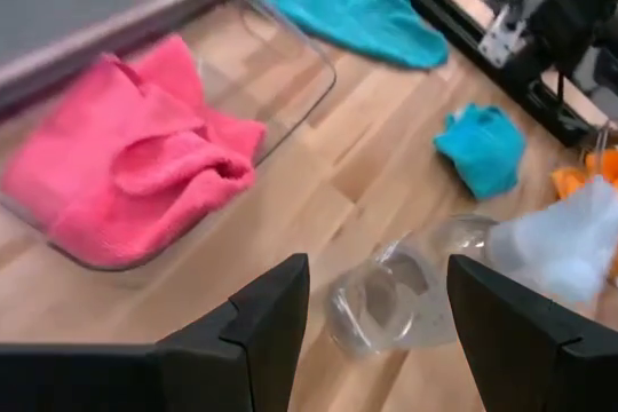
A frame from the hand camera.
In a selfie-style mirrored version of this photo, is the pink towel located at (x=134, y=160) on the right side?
Yes
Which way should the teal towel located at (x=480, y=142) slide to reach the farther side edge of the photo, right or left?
Left
